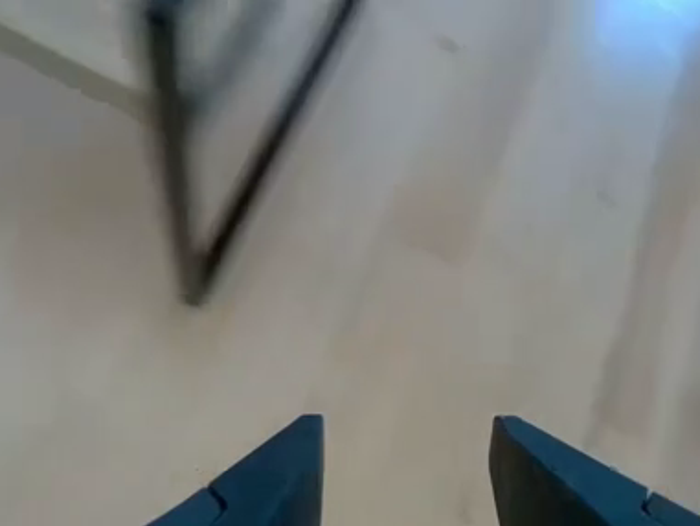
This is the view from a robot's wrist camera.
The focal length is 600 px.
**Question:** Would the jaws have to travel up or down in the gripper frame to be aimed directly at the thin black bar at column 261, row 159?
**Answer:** Up.

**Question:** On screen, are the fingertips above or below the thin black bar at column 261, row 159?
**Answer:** Below.

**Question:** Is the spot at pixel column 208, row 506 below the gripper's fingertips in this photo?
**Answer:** Yes.

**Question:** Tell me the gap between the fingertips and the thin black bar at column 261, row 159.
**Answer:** Around 221 mm.

